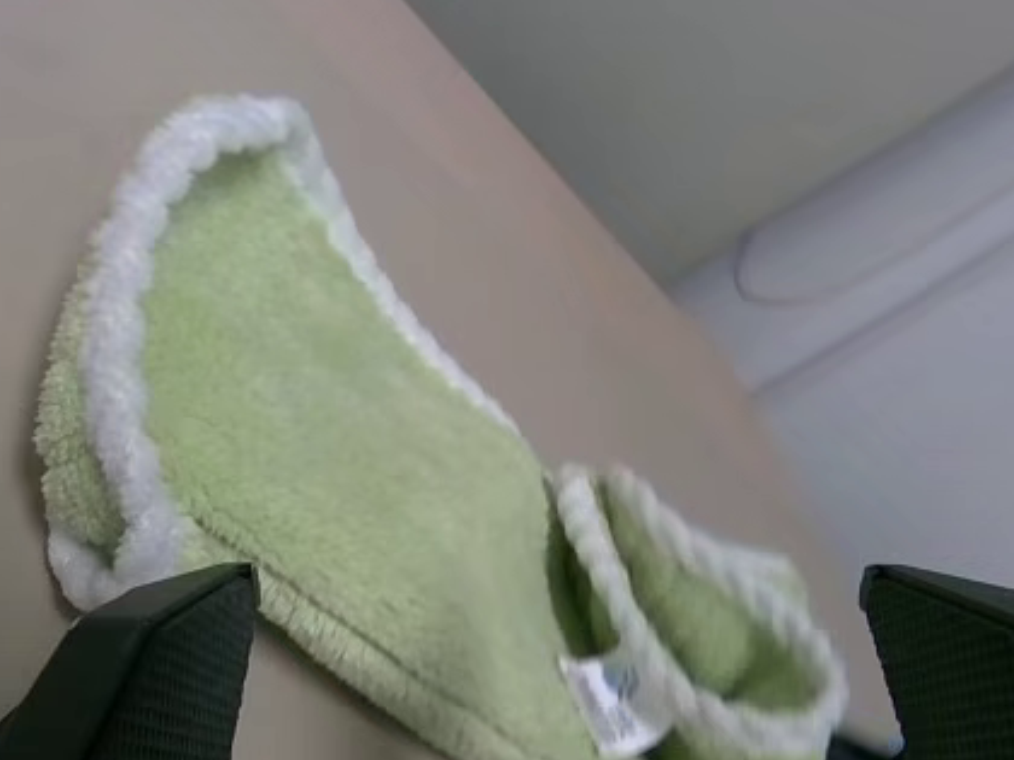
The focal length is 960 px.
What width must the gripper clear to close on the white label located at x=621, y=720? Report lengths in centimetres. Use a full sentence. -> The width of the white label located at x=621, y=720 is 1.7cm.
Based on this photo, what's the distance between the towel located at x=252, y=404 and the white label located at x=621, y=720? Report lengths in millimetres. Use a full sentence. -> A straight line from the towel located at x=252, y=404 to the white label located at x=621, y=720 would be 123mm long.
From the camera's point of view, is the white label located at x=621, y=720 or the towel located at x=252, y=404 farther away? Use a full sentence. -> Comparing how far the towel located at x=252, y=404 and the white label located at x=621, y=720 are from the camera, the farther is the white label.
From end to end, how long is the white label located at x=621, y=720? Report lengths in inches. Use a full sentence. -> The estimate for the length of the white label located at x=621, y=720 is 1.0in.
